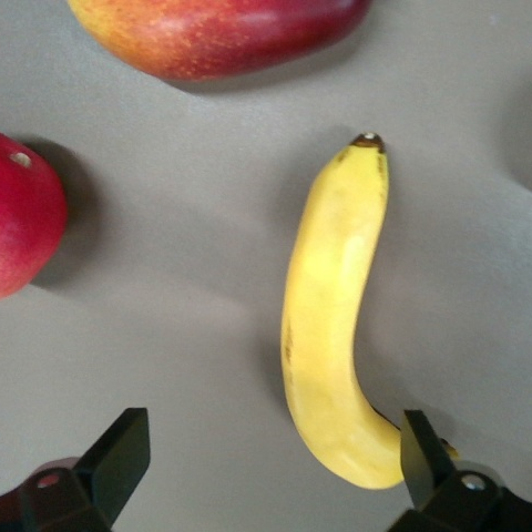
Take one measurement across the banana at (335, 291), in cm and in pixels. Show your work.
True size ~ 16.1 cm
Opposite edges: (329, 161), (345, 479)
Apparent size = sqrt((345 - 329)**2 + (479 - 161)**2) = 318 px
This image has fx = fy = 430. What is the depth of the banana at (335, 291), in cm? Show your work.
Distance from the camera = focal length * true size / apparent size = 430 * 16.1 / 318 = 21.8 cm
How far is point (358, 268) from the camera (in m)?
0.191
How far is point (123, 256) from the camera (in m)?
0.232
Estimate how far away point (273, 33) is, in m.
0.162
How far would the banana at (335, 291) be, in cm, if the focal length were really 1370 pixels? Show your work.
Distance from the camera = focal length * true size / apparent size = 1370 * 16.1 / 318 = 69.4 cm
